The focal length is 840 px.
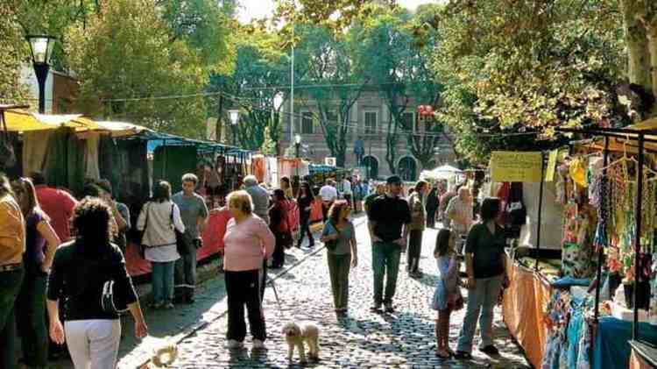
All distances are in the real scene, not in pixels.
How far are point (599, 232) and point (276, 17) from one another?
701cm

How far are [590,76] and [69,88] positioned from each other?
2345cm

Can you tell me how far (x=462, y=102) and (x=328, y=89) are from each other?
44.0 m

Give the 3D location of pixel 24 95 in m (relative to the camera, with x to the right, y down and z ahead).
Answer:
(-7.90, -2.30, 21.78)

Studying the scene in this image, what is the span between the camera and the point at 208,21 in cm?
4244

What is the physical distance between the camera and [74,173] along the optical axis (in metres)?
12.1

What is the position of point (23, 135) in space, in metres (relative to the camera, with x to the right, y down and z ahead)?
(-4.16, -0.67, 11.42)

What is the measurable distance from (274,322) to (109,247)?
561 centimetres

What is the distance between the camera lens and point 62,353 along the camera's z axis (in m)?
8.22

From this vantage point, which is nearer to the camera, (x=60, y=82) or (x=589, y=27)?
(x=589, y=27)

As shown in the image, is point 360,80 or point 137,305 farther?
point 360,80

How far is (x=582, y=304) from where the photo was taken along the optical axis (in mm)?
6555

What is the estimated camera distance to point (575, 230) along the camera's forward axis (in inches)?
399

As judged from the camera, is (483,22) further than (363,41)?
No

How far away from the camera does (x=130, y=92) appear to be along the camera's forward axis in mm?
32594

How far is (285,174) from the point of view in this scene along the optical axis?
3164cm

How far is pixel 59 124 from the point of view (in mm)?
10125

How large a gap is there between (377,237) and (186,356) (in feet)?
12.5

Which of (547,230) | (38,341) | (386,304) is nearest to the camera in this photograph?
(38,341)

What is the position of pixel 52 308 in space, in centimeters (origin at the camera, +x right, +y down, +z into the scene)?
(-176, 79, 533)

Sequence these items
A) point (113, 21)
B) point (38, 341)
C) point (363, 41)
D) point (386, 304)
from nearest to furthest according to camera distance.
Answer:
point (38, 341) → point (386, 304) → point (113, 21) → point (363, 41)

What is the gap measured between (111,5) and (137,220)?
23.0 m

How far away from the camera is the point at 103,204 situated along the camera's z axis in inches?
210
